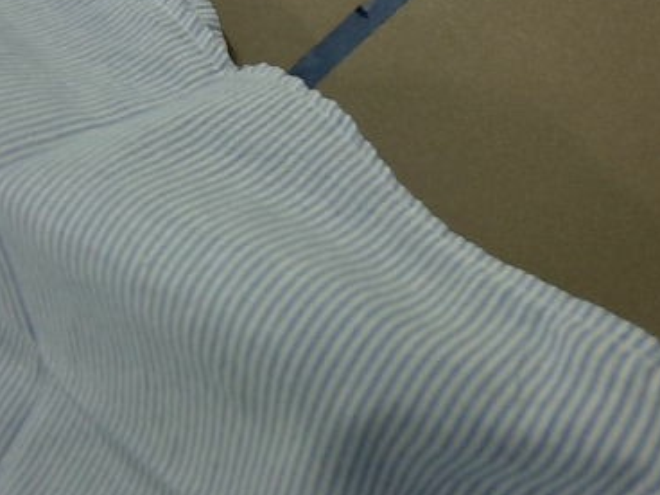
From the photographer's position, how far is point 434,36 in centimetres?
22.3

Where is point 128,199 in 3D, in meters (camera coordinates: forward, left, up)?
(0.185, 0.044, 0.011)

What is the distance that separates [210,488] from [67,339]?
5.4 cm

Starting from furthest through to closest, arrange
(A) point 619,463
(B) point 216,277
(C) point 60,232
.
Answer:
1. (C) point 60,232
2. (B) point 216,277
3. (A) point 619,463

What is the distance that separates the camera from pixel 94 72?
23.0cm

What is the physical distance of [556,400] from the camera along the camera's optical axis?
0.473 ft

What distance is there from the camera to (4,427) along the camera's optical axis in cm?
22.3

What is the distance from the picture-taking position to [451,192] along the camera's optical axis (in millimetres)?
210

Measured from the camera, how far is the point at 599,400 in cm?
14.3

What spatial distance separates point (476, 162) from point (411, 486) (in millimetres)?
89

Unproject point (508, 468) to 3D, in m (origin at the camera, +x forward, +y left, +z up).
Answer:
(0.146, -0.031, -0.038)

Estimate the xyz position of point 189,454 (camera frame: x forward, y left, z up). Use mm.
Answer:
(186, 30, -45)

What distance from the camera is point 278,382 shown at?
160 millimetres

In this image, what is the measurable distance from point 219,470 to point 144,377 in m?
0.03

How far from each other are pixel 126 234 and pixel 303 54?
0.275ft

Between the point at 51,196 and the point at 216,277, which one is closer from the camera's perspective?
the point at 216,277

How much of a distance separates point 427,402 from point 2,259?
0.389 feet

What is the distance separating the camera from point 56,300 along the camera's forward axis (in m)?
0.20

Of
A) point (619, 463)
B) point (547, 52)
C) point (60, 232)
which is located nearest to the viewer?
point (619, 463)

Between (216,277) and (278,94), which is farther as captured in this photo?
(278,94)

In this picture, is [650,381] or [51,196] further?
[51,196]

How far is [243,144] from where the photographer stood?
0.19m

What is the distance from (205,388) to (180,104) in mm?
73
